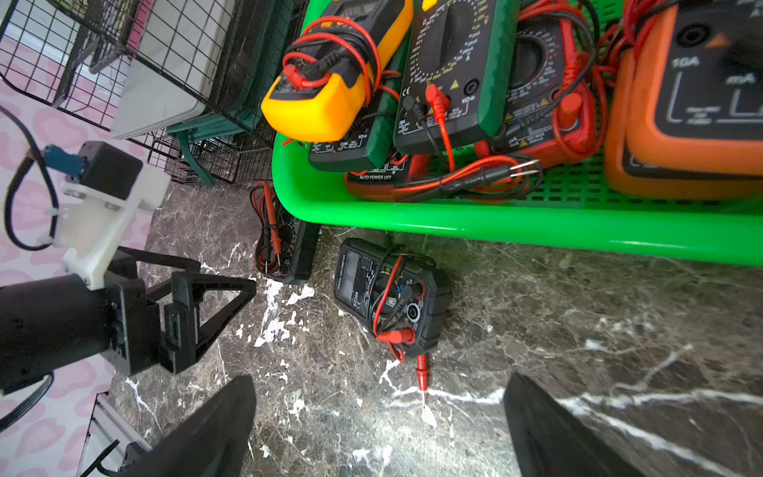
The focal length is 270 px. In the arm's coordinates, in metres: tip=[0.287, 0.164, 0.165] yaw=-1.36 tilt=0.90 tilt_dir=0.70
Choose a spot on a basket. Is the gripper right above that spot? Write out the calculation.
Basket: pixel (537, 231)
Going straight down, the gripper lands at: (474, 356)
Error right in the picture ≈ 0.056 m
Error up in the picture ≈ 0.063 m
Picture right, in the arm's axes = (cos(yaw), sin(yaw)) = (cos(-1.36), sin(-1.36)) = (0.209, -0.978)
Picture up, in the arm's axes = (-sin(yaw), cos(yaw)) = (0.978, 0.209)
Move = error right × picture right + error up × picture up = 0.056 × (0.209, -0.978) + 0.063 × (0.978, 0.209) = (0.073, -0.042) m
Target = tip + move = (0.287, 0.164) + (0.073, -0.042) = (0.360, 0.122) m
Distance to move = √(0.073² + (-0.042)²) = 0.084 m
Lined up (within 0.02 m)? 0.084 ≥ 0.02, so no
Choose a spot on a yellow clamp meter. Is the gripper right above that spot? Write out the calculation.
Yellow clamp meter: pixel (330, 95)
Going straight down, the gripper lands at: (474, 356)
Error right in the picture ≈ -0.043 m
Error up in the picture ≈ 0.150 m
Picture right, in the arm's axes = (cos(yaw), sin(yaw)) = (cos(-1.36), sin(-1.36)) = (0.209, -0.978)
Picture up, in the arm's axes = (-sin(yaw), cos(yaw)) = (0.978, 0.209)
Move = error right × picture right + error up × picture up = -0.043 × (0.209, -0.978) + 0.150 × (0.978, 0.209) = (0.138, 0.073) m
Target = tip + move = (0.287, 0.164) + (0.138, 0.073) = (0.425, 0.237) m
Distance to move = √(0.138² + 0.073²) = 0.156 m
Lined up (within 0.02 m)? 0.156 ≥ 0.02, so no
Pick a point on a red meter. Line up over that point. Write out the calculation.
Red meter: pixel (573, 132)
Going straight down, the gripper lands at: (474, 356)
Error right in the picture ≈ 0.086 m
Error up in the picture ≈ 0.132 m
Picture right, in the arm's axes = (cos(yaw), sin(yaw)) = (cos(-1.36), sin(-1.36)) = (0.209, -0.978)
Picture up, in the arm's axes = (-sin(yaw), cos(yaw)) = (0.978, 0.209)
Move = error right × picture right + error up × picture up = 0.086 × (0.209, -0.978) + 0.132 × (0.978, 0.209) = (0.147, -0.057) m
Target = tip + move = (0.287, 0.164) + (0.147, -0.057) = (0.434, 0.107) m
Distance to move = √(0.147² + (-0.057)²) = 0.158 m
Lined up already (within 0.02 m)? 0.158 ≥ 0.02, so no
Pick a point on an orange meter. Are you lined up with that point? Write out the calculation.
Orange meter: pixel (680, 103)
Going straight down, the gripper lands at: (474, 356)
Error right in the picture ≈ 0.114 m
Error up in the picture ≈ 0.104 m
Picture right, in the arm's axes = (cos(yaw), sin(yaw)) = (cos(-1.36), sin(-1.36)) = (0.209, -0.978)
Picture up, in the arm's axes = (-sin(yaw), cos(yaw)) = (0.978, 0.209)
Move = error right × picture right + error up × picture up = 0.114 × (0.209, -0.978) + 0.104 × (0.978, 0.209) = (0.126, -0.090) m
Target = tip + move = (0.287, 0.164) + (0.126, -0.090) = (0.413, 0.074) m
Distance to move = √(0.126² + (-0.090)²) = 0.155 m
Lined up (within 0.02 m)? 0.155 ≥ 0.02, so no
